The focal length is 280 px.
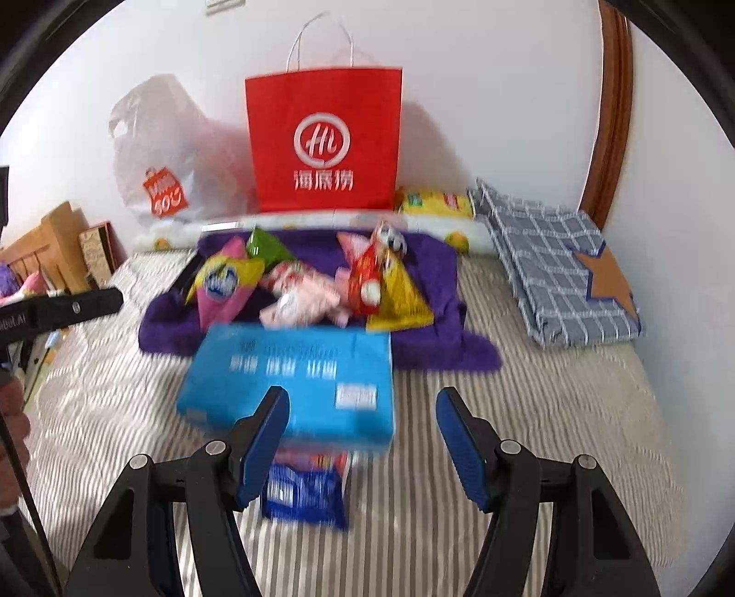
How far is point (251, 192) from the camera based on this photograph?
450 millimetres

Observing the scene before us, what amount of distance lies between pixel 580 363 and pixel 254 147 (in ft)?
1.789

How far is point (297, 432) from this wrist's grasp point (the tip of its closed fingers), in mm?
67

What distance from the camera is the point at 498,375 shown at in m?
0.257

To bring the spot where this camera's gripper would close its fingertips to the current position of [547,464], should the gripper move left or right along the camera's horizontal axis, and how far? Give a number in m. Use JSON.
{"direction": "right", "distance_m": 0.056}

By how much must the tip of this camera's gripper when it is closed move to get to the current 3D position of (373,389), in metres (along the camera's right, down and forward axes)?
(0.005, 0.010, 0.053)

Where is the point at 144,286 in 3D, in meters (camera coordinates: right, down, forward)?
(-0.350, -0.052, 0.351)

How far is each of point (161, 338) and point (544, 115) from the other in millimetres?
722

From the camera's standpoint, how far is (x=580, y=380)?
248 mm

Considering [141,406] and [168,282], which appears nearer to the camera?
[141,406]

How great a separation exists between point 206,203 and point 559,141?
2.267 ft

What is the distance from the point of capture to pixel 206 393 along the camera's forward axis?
0.171 metres

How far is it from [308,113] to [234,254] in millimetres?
229

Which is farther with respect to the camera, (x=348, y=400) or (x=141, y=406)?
(x=141, y=406)

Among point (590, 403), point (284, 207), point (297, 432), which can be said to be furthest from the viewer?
point (284, 207)

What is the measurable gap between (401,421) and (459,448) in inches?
5.83

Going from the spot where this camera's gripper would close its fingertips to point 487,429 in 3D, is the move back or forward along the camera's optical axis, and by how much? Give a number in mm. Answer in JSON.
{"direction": "back", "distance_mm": 50}

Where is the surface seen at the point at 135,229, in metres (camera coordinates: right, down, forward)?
(-0.633, -0.248, 0.565)

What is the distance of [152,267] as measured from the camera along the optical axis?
38.5 cm

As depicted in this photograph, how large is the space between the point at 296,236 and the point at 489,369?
1.000 ft

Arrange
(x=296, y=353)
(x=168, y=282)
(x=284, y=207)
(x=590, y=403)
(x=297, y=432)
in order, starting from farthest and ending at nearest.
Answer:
1. (x=284, y=207)
2. (x=168, y=282)
3. (x=590, y=403)
4. (x=296, y=353)
5. (x=297, y=432)

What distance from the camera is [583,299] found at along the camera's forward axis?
30.6 centimetres

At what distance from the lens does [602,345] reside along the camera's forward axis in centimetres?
28.9

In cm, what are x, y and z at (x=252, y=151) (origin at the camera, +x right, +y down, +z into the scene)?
(-17.3, -26.3, 36.2)

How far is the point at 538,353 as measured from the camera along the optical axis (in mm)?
278

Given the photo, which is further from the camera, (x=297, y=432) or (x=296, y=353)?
(x=296, y=353)

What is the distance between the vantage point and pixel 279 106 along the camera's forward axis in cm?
30.7
